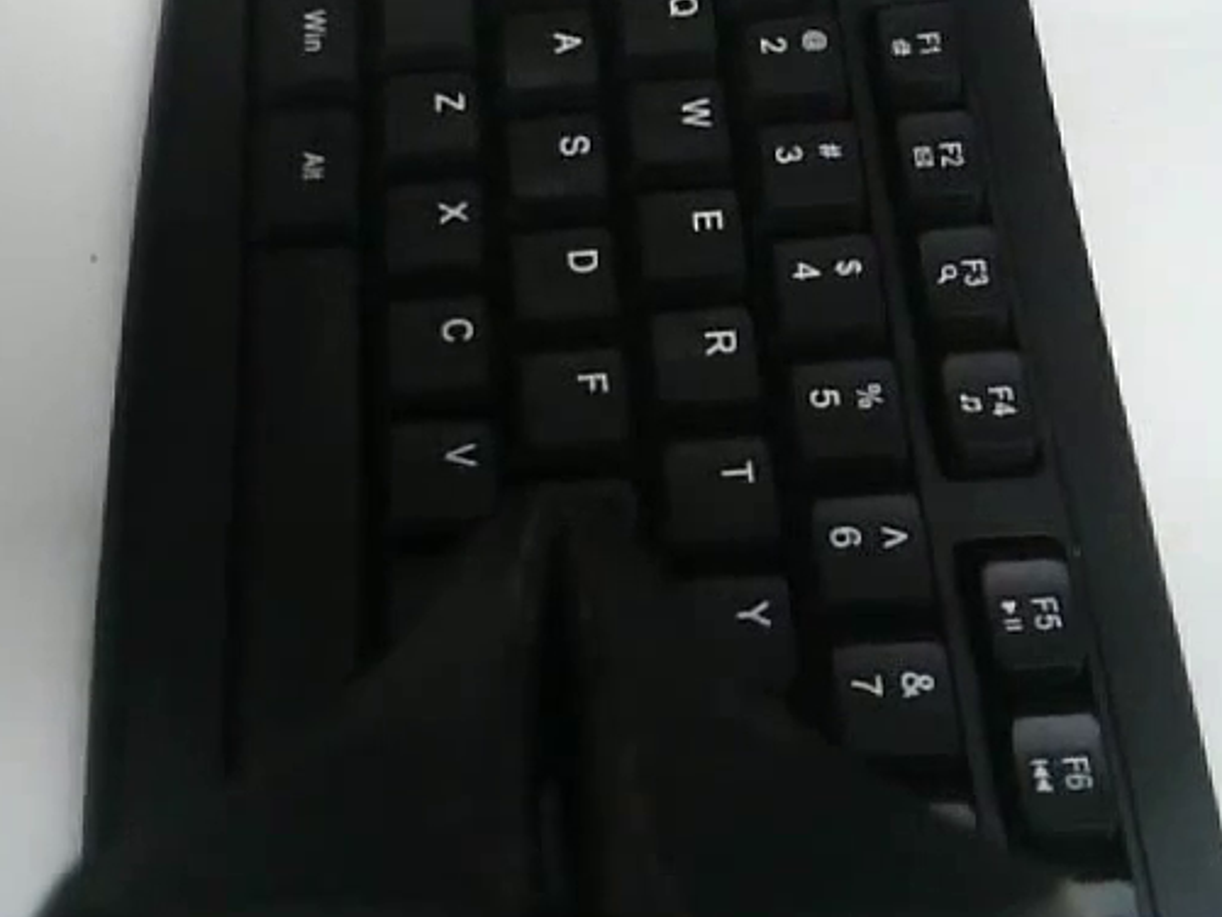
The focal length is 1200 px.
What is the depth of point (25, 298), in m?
0.20
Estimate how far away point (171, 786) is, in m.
0.16
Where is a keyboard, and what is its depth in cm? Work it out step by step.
Location: (596, 152)
Endpoints: (129, 288), (1113, 375)
Size in pixels = √((1113 - 129)² + (375 - 288)²) = 988 px
Physical size ≈ 14.7 cm
Depth = focal length × physical size / size in pixels = 1200 × 14.7 / 988 = 17.9 cm
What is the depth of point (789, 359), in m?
0.17
